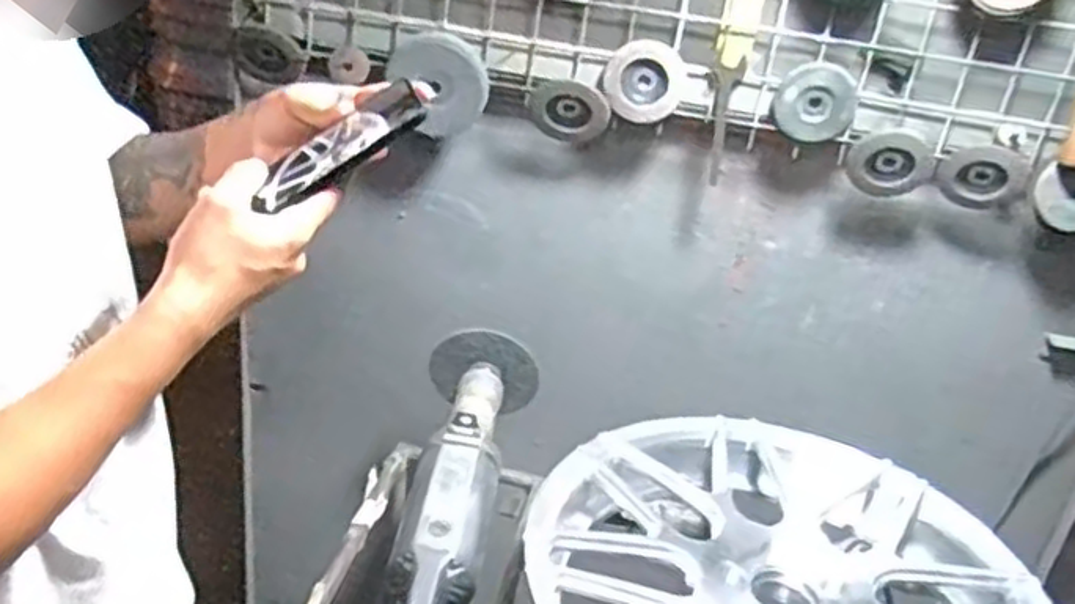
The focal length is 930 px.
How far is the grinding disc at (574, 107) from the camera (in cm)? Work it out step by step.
Edge pixels: (529, 111), (611, 111)
True span ≈ 9.5 cm
Apparent span = 611 - 529 = 82 px
Depth = focal length × true span / apparent span = 930 × 9.5 / 82 = 107.7 cm
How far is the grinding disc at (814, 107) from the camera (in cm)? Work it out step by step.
Edge pixels: (771, 102), (859, 102)
True span ≈ 9.7 cm
Apparent span = 859 - 771 = 88 px
Depth = focal length × true span / apparent span = 930 × 9.7 / 88 = 102.5 cm
